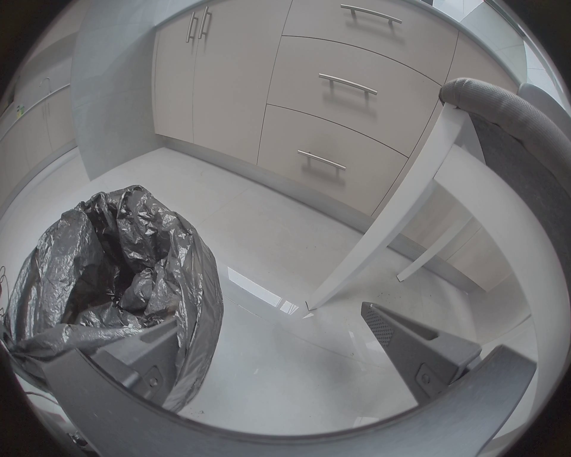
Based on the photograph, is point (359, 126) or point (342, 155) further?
point (342, 155)

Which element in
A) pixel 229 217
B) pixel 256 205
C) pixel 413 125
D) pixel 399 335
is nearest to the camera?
pixel 399 335

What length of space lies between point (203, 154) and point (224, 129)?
28.6cm

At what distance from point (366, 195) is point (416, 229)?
22.5cm

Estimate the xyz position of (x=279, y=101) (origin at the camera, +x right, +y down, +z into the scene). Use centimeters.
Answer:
(-1.8, -38.3, 38.5)

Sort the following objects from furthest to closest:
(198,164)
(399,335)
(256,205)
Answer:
(198,164)
(256,205)
(399,335)

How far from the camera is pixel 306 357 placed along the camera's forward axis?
0.265 m

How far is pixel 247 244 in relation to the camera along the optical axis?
441 mm

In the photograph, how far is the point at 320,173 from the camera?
0.481 metres

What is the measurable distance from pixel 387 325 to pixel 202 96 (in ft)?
2.596

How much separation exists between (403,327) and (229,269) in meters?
0.381

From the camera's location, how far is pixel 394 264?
20.52 inches

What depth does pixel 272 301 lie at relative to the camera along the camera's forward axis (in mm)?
341

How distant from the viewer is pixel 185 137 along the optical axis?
2.006 ft

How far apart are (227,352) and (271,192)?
1.882ft

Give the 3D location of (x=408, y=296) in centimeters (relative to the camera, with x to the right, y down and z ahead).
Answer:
(43.3, 24.0, 42.7)

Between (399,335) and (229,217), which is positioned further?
(229,217)

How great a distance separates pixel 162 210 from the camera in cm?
12.2

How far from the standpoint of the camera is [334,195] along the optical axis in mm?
507

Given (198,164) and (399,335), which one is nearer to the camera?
(399,335)

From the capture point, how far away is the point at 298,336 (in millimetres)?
295

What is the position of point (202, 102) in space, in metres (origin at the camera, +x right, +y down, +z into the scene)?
(-0.340, -0.512, 0.468)

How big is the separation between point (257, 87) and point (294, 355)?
726mm
